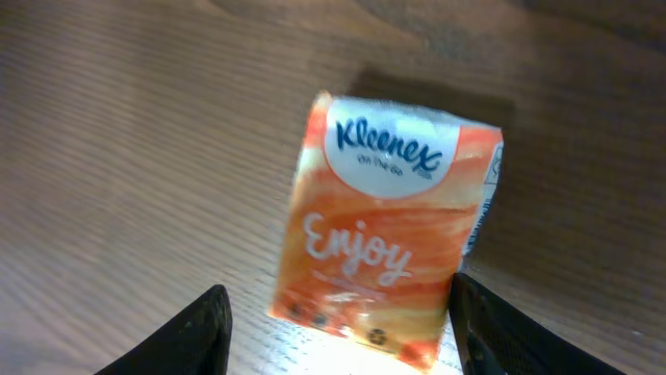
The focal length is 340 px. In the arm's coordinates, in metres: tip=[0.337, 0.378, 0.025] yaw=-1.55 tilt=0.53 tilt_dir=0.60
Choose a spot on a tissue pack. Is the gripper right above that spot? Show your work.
Tissue pack: at (390, 240)
Going straight down, the gripper lands at: (330, 309)
Offset right in the picture ≈ 0.016 m
Offset up in the picture ≈ 0.021 m
Picture right, in the arm's axes = (cos(yaw), sin(yaw)) = (cos(-1.55), sin(-1.55)) = (0.021, -1.000)
Picture up, in the arm's axes = (-sin(yaw), cos(yaw)) = (1.000, 0.021)
Move = offset right * picture right + offset up * picture up = 0.016 * (0.021, -1.000) + 0.021 * (1.000, 0.021) = (0.021, -0.016) m
Goal = tip + move = (0.337, 0.378) + (0.021, -0.016) = (0.358, 0.362) m
Length of the move = sqrt(0.021^2 + (-0.016)^2) = 0.026 m
Lined up (within 0.02 m)? 0.026 >= 0.02, so no
